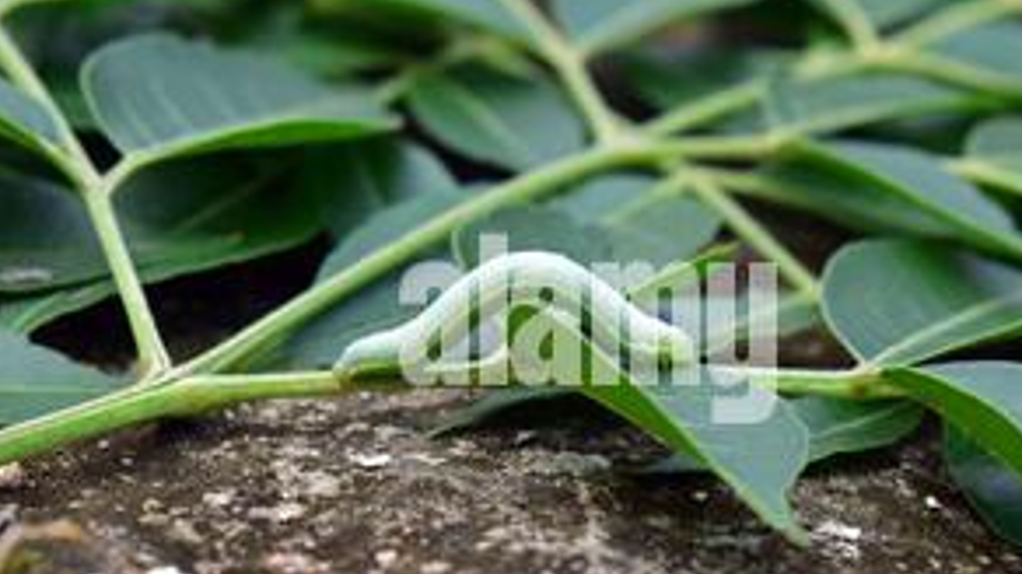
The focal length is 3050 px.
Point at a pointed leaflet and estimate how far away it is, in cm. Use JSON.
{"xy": [677, 411], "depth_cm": 24.4}
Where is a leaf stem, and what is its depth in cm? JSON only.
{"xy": [551, 50], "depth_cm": 33.2}
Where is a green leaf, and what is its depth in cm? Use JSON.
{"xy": [211, 222], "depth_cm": 29.9}
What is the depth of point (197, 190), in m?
0.301
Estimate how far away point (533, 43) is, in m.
0.332
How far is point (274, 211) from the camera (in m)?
0.304
